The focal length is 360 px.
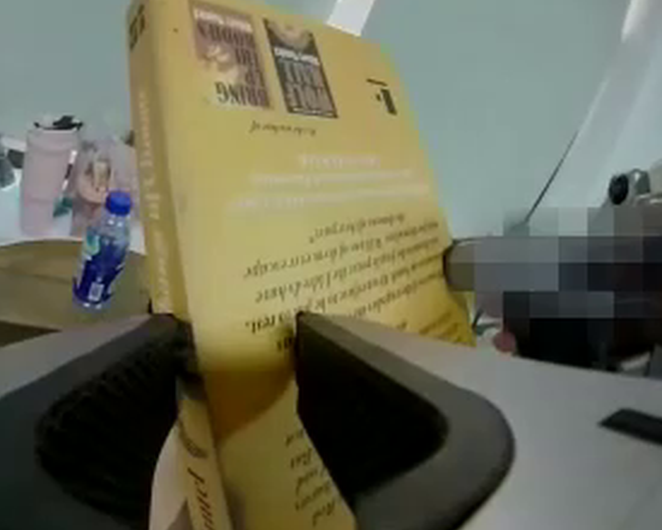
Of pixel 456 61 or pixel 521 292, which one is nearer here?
pixel 521 292

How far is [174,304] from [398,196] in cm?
10.8

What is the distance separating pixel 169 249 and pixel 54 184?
658 mm

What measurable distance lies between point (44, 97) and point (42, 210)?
0.285 metres

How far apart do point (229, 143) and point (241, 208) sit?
0.074ft

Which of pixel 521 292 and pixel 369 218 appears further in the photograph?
pixel 521 292

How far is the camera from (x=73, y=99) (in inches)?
24.87

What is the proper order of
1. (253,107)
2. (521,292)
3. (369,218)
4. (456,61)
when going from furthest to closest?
(456,61), (521,292), (369,218), (253,107)

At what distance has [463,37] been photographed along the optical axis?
104.3cm

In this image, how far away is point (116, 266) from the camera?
49.5cm

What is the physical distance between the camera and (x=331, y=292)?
0.143 metres

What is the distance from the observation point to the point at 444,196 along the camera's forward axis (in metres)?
1.535

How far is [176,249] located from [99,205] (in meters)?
0.667

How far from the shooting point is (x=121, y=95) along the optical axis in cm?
68.7

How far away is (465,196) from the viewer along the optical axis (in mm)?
1623

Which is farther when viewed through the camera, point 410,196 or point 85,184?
point 85,184

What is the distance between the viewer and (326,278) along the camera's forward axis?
14.1cm

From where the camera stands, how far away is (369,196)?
15.7 cm

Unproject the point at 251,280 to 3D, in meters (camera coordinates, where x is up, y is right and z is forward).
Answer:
(-0.006, -0.026, 0.121)

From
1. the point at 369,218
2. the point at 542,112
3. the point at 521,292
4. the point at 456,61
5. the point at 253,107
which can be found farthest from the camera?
the point at 542,112

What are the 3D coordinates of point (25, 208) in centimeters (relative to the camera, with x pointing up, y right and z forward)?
(7.1, -59.6, 55.9)

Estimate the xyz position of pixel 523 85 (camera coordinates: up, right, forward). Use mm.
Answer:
(668, 834, 1365)

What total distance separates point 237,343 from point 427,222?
0.109 metres
